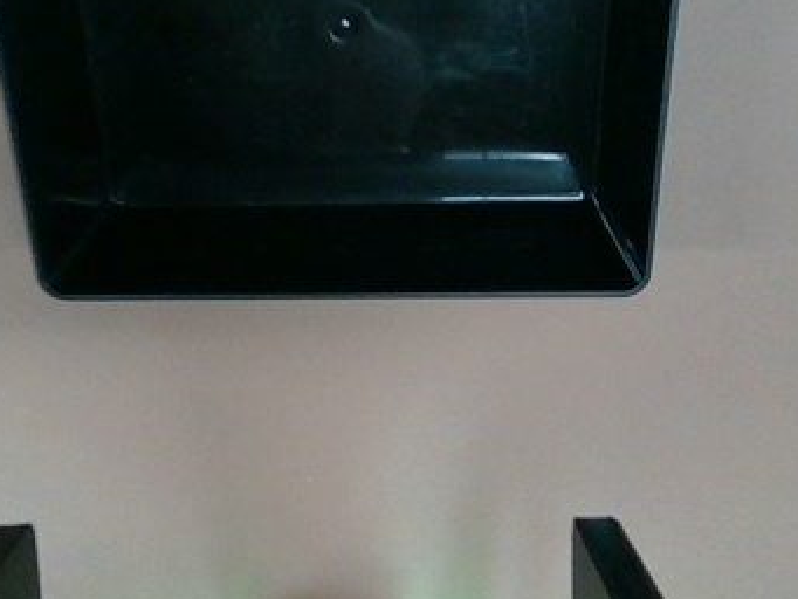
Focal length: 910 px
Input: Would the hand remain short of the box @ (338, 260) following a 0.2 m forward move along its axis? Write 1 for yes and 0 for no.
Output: 1
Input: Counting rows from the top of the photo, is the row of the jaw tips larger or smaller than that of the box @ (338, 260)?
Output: larger
